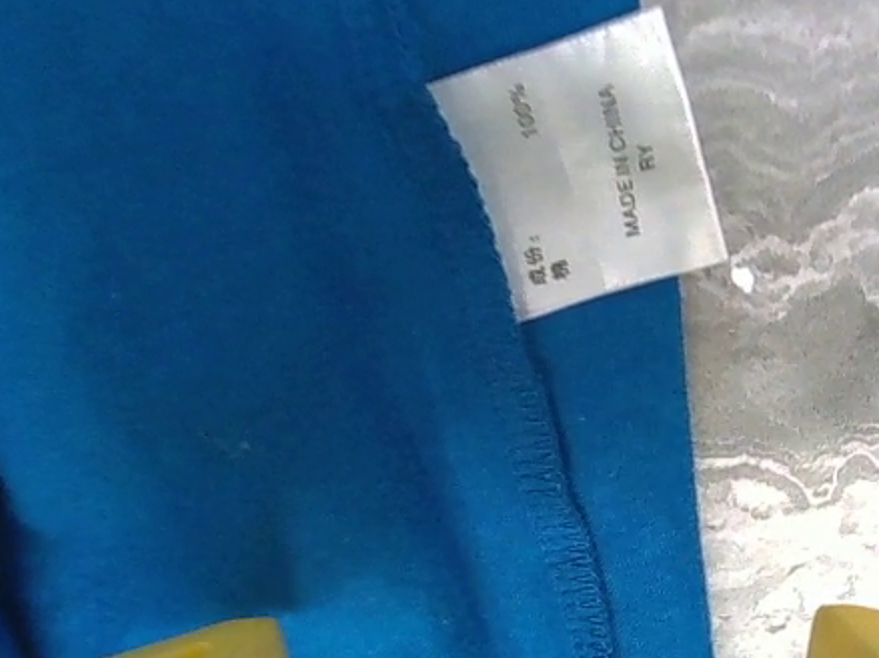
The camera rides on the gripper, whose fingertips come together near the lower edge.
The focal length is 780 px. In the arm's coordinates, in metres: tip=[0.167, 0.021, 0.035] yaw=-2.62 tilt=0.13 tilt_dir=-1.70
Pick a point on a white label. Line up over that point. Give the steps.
White label: pixel (577, 165)
Spot straight below the gripper: (533, 540)
Error right in the picture: about 0.007 m
Error up in the picture: about 0.054 m
Picture right, in the arm's axes = (cos(yaw), sin(yaw)) = (cos(-2.62), sin(-2.62)) = (-0.867, -0.498)
Picture up, in the arm's axes = (-sin(yaw), cos(yaw)) = (0.498, -0.867)
Move = error right * picture right + error up * picture up = 0.007 * (-0.867, -0.498) + 0.054 * (0.498, -0.867) = (0.021, -0.050) m
New position = tip + move = (0.167, 0.021) + (0.021, -0.050) = (0.188, -0.029) m
Length of the move = sqrt(0.021^2 + (-0.050)^2) = 0.054 m
Lined up already (within 0.02 m)? 0.054 >= 0.02, so no
